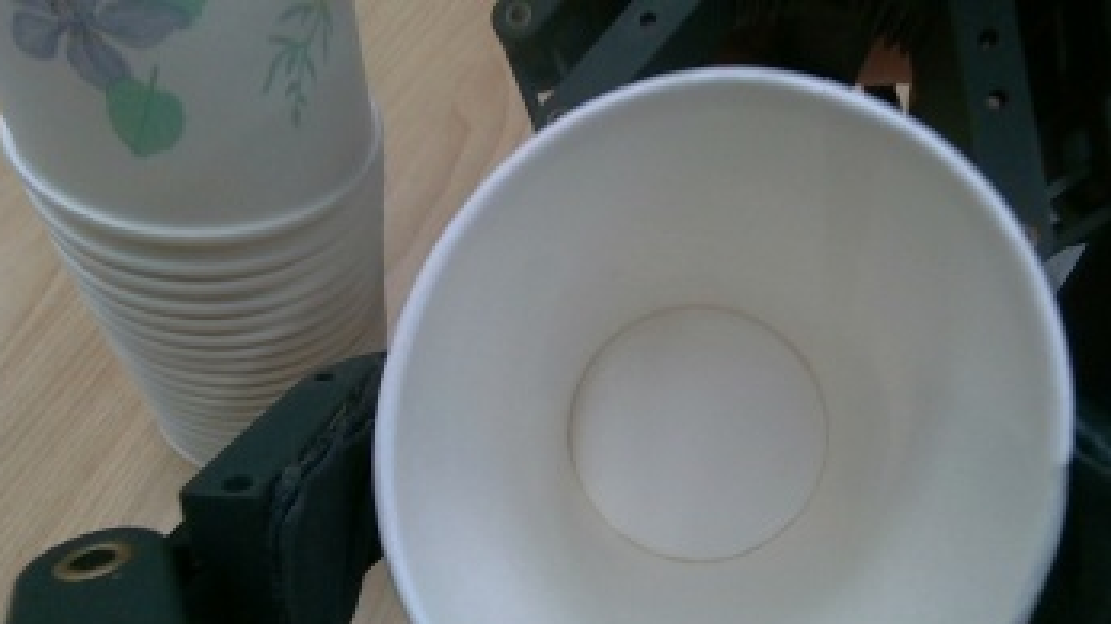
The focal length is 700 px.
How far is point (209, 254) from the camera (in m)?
0.14
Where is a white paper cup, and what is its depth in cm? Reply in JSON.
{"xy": [725, 408], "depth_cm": 13.0}
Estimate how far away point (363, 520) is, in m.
0.08
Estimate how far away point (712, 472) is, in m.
0.13
